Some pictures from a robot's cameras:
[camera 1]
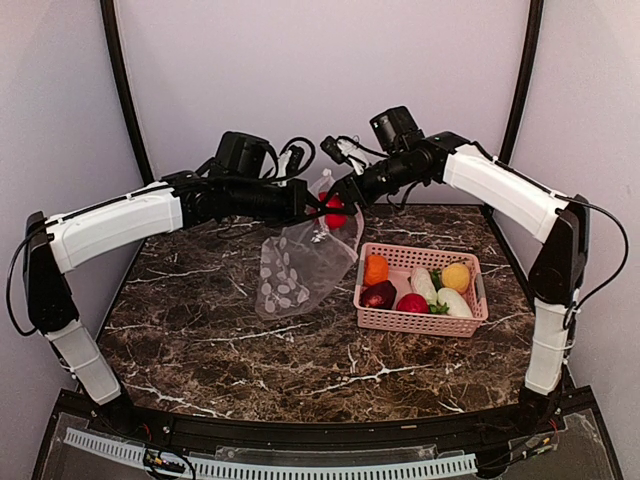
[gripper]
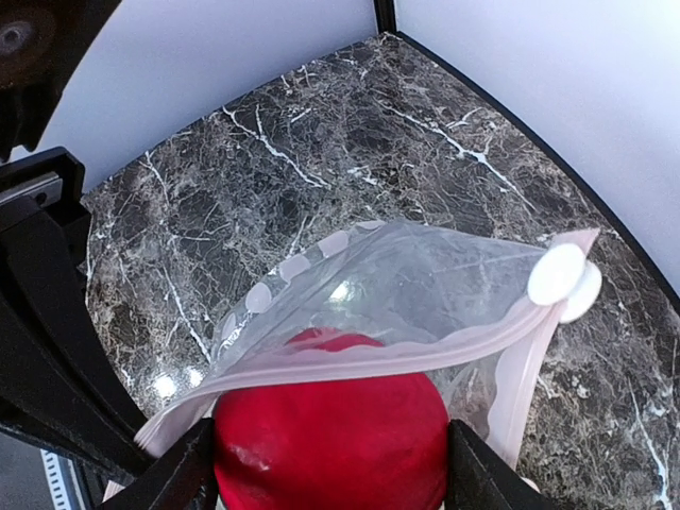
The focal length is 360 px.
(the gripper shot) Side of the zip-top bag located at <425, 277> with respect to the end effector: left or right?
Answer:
Right
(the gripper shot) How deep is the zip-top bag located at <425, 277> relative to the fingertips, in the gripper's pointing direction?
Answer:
Around 10.6 in
